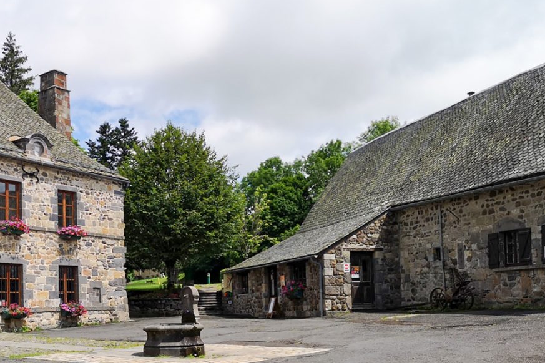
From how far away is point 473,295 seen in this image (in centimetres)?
1914

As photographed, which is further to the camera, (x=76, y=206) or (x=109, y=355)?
(x=76, y=206)

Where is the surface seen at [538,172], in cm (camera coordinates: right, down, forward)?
(669, -23, 1675)

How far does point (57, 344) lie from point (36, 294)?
7.49m

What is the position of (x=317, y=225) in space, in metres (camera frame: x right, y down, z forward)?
(1.91, 1.87, 28.14)

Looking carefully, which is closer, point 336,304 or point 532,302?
point 532,302

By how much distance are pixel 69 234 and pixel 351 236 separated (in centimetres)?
940

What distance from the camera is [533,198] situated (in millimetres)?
17344

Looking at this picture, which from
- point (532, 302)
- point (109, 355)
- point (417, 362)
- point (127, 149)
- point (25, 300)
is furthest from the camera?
point (127, 149)

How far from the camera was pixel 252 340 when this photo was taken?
14.1m

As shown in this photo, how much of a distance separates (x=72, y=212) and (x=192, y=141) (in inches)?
411

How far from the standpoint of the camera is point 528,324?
12874 millimetres

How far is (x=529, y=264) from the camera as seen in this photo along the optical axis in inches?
685

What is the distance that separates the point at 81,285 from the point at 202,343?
1277 cm

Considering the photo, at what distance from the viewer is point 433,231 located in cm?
2108

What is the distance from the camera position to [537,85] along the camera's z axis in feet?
68.8

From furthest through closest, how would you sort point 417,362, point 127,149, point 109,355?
point 127,149 → point 109,355 → point 417,362

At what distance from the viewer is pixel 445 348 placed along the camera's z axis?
34.6 feet

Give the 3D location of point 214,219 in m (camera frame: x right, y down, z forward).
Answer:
(-2.74, 1.81, 31.24)

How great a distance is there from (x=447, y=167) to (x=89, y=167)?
12.4 m

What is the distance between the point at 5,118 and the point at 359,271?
13187 mm

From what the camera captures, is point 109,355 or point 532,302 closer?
point 109,355

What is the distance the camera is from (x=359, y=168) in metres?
29.6
